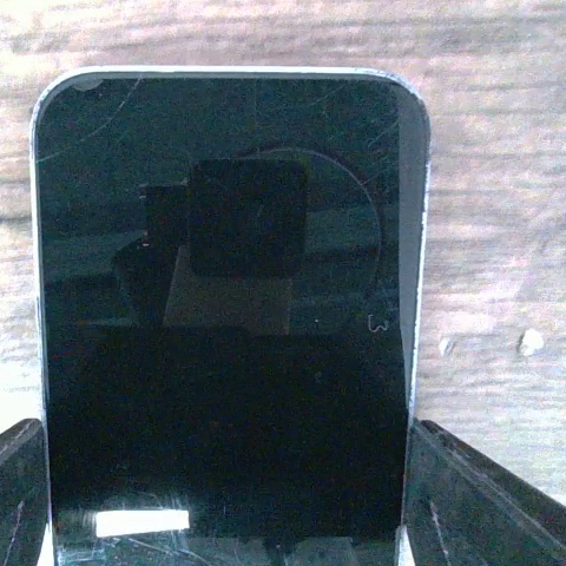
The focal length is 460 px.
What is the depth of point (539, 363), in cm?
9.3
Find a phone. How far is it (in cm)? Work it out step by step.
Location: (230, 221)
Edges: (39, 316), (418, 316)
Apparent size = 418 - 39 = 379 px
True size ≈ 7.0 cm
Distance from the camera = focal length · true size / apparent size = 460 · 7.0 / 379 = 8.5 cm
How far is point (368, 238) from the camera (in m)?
0.082
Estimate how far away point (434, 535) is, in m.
0.083
